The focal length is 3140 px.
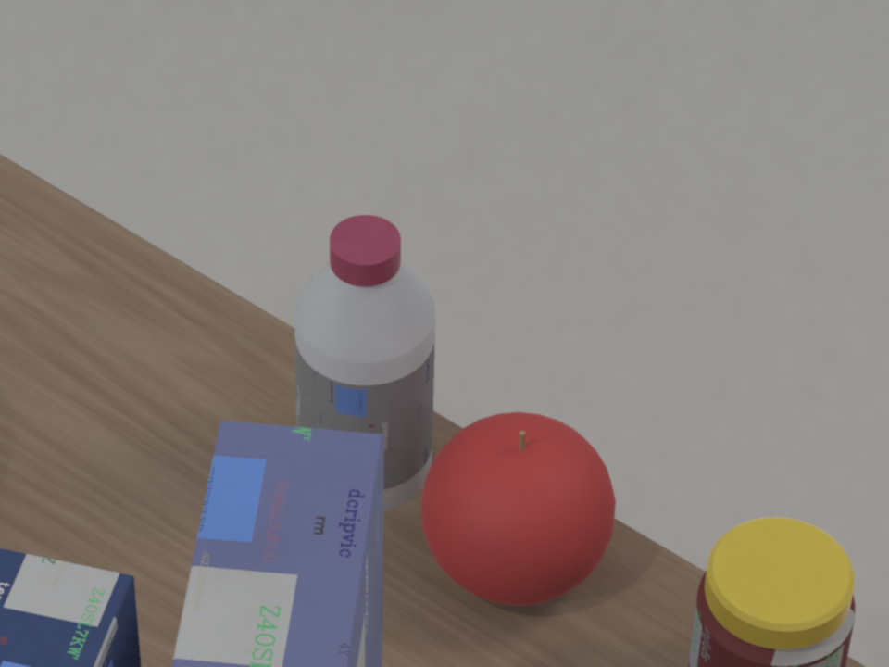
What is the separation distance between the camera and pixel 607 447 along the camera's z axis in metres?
2.511

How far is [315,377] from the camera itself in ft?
4.408

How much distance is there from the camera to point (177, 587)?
4.478ft

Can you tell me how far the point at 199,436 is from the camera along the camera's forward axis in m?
1.426

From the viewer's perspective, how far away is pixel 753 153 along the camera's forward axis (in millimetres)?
2752

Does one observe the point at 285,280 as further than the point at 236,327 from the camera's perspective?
Yes

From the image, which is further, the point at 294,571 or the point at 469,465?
the point at 469,465

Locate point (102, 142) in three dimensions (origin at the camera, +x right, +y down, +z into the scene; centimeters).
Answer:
(-29.9, -16.7, 274.6)

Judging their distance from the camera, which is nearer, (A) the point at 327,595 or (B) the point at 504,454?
(A) the point at 327,595

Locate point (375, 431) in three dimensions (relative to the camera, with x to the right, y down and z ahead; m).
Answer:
(-0.030, 0.042, 1.357)

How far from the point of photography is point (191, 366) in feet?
4.776

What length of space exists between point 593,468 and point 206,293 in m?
0.249

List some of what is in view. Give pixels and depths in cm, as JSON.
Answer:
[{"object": "jar", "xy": [774, 598], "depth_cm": 118.5}]

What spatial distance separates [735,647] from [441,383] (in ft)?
4.495

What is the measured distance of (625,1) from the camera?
2.890 metres

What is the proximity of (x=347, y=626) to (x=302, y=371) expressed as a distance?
353 mm

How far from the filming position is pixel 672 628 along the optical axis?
1355 mm

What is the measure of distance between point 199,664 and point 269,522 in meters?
0.063
